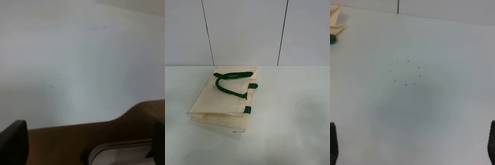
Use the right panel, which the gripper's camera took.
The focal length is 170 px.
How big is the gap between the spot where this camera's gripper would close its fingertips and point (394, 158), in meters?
0.21

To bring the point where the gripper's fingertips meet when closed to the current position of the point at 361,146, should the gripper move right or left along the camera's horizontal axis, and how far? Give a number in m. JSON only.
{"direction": "left", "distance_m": 0.091}

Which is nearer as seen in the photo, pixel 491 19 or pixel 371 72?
pixel 371 72

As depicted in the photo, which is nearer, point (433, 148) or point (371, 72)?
point (433, 148)

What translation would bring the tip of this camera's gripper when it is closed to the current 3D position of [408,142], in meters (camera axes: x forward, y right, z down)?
(0.204, -0.008, 0.075)

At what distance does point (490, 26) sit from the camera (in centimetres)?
60.4

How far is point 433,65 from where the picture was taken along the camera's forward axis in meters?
0.46

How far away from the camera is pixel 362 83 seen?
404 mm

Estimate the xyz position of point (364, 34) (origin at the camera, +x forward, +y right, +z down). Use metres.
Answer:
(0.537, -0.152, -0.153)

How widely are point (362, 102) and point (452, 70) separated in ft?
0.79

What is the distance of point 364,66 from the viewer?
44.2 cm

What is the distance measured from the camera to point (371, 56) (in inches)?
18.55

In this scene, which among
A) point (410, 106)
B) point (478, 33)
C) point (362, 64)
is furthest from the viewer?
point (478, 33)

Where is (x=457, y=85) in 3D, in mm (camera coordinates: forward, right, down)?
(421, 108, 7)

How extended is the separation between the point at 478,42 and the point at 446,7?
0.16m

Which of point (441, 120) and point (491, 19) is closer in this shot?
point (441, 120)

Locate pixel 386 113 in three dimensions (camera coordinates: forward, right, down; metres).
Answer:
(0.357, -0.055, 0.064)

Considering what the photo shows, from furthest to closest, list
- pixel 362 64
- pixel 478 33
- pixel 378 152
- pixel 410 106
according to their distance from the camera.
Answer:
1. pixel 478 33
2. pixel 362 64
3. pixel 410 106
4. pixel 378 152

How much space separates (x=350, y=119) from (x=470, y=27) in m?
0.49

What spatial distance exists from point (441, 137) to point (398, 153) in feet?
0.28

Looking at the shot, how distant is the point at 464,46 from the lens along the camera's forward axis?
52.5 cm

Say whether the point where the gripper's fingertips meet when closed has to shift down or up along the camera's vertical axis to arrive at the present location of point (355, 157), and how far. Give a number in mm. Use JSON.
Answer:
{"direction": "down", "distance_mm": 93}

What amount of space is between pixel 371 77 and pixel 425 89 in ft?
0.45

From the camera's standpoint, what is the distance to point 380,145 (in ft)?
1.03

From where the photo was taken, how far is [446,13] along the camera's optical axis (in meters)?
0.59

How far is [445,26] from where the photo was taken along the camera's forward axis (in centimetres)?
59.4

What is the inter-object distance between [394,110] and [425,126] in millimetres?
72
